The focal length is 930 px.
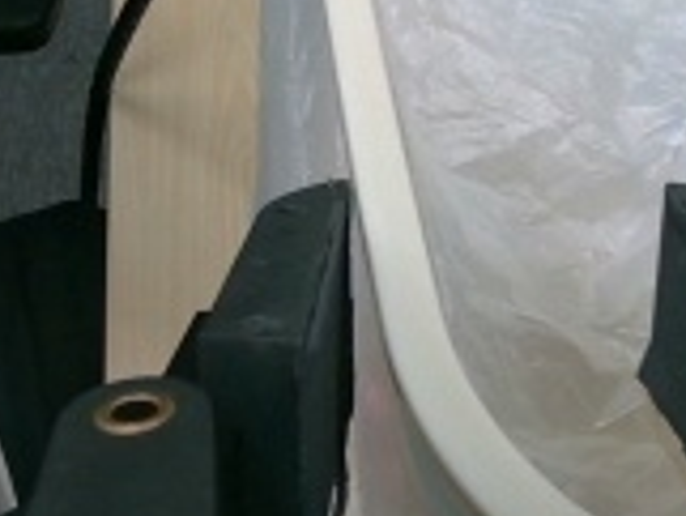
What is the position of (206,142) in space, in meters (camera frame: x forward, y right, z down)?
(0.492, -0.071, -0.061)

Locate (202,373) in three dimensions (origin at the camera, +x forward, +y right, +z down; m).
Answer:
(0.077, -0.011, 0.009)

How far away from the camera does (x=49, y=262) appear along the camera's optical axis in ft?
1.726

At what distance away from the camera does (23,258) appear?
0.530m

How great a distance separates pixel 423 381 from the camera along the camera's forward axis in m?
0.088

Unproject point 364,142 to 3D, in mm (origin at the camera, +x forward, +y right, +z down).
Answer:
(102, 3, -13)

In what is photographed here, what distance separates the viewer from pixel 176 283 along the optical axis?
445 mm

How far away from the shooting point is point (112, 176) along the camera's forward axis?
478mm

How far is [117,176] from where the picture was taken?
478mm

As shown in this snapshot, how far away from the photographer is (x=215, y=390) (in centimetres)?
7.6

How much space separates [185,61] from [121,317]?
6.46 inches

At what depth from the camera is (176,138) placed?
494 mm

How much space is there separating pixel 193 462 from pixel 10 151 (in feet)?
4.256

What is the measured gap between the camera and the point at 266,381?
0.249 feet
